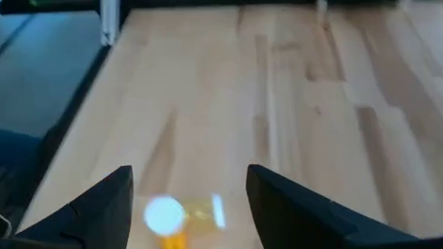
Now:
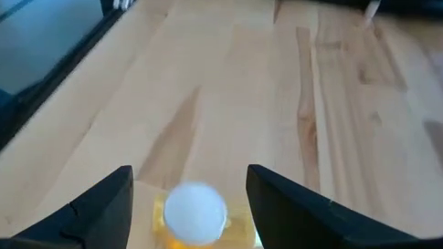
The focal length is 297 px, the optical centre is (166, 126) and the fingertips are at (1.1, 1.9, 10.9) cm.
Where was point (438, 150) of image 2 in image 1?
[364, 130]
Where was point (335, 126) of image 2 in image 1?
[284, 122]
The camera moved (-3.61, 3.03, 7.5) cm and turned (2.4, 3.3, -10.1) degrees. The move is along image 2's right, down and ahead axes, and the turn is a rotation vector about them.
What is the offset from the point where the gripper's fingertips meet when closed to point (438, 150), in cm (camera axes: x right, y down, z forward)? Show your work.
Same point in image 1: (364, 130)
Lens distortion: small
With the camera's turn undone = (364, 130) rotated by (-2.4, -3.3, 10.1) degrees = (336, 174)
Shift in x = 336 − 438 = -102 px
Pixels from centre = 336 − 166 = 170 px
Depth = (focal length × move right − pixels from centre × move ahead) ÷ shift = (297 × (-3.61) − 170 × 7.5) ÷ (-102) = (-1072.17 − 1275) ÷ (-102) = -2347.17 ÷ (-102) = 23.0 cm
Right of the camera ≈ 21.4 cm
Down from the camera ≈ 1.9 cm
From the fingertips = (right, down, depth) − fingertips = (21.4, 1.9, 23.0) − (1.1, 1.9, 10.9) = (20.3, 0.0, 12.1) cm
Is that point where the fingertips would close? no
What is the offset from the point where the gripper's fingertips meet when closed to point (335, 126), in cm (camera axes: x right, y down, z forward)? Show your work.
Same point in image 1: (284, 122)
Lens distortion: small
With the camera's turn undone = (284, 122) rotated by (-2.4, -3.3, 10.1) degrees = (263, 153)
Shift in x = 263 − 335 = -72 px
Pixels from centre = 263 − 166 = 97 px
Depth = (focal length × move right − pixels from centre × move ahead) ÷ shift = (297 × (-3.61) − 97 × 7.5) ÷ (-72) = (-1072.17 − 727.5) ÷ (-72) = -1799.67 ÷ (-72) = 25.0 cm
Right of the camera ≈ 14.4 cm
Down from the camera ≈ 0.0 cm
From the fingertips = (right, down, depth) − fingertips = (14.4, 0.0, 25.0) − (1.1, 1.9, 10.9) = (13.3, -1.9, 14.1) cm
Is that point where the fingertips would close? no
